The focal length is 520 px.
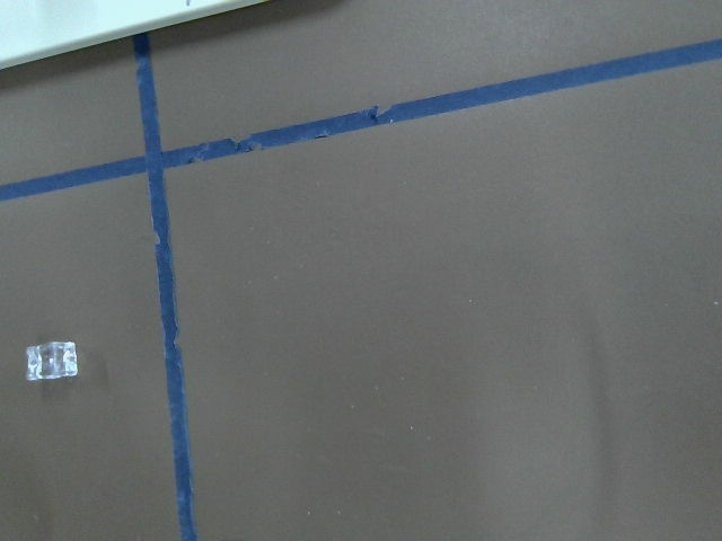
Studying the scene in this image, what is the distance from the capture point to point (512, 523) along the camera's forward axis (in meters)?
0.26

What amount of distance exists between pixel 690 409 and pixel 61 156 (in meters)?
0.37

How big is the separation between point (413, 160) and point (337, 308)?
89 mm

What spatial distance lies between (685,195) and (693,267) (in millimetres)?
36

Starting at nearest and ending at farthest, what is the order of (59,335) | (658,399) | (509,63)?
(658,399)
(509,63)
(59,335)

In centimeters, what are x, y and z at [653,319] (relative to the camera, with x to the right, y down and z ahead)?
(14.2, 2.5, 25.4)

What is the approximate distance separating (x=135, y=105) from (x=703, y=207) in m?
0.31

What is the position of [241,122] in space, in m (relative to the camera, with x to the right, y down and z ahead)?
(-0.068, -0.083, 0.295)

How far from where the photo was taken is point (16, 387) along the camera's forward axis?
0.987 ft

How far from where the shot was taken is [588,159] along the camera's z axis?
0.27 metres

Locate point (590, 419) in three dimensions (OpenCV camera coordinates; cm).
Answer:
(11.1, 7.4, 25.4)

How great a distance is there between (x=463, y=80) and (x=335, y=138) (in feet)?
0.24

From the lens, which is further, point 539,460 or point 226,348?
point 226,348

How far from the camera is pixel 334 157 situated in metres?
0.29

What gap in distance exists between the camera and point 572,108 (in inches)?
10.58

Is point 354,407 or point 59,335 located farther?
point 59,335

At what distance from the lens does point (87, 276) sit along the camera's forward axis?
0.987 feet

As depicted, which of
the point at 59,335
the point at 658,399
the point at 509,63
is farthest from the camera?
the point at 59,335

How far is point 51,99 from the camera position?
315 millimetres

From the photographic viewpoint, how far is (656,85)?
264 mm

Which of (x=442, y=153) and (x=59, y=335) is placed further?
(x=59, y=335)

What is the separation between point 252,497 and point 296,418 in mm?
48

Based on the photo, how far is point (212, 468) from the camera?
0.28 metres
